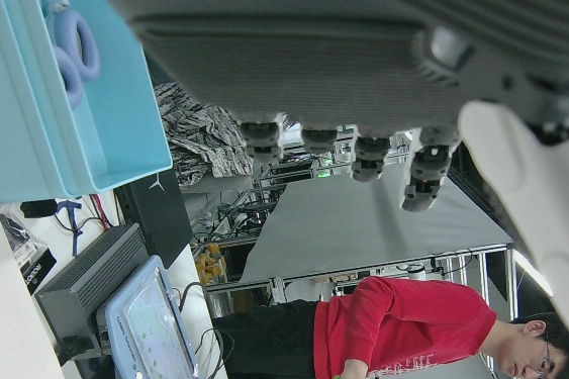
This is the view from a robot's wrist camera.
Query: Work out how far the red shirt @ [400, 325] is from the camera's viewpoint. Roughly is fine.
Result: It's about 156 centimetres away.
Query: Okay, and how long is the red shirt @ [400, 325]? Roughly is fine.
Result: 61 centimetres, roughly.
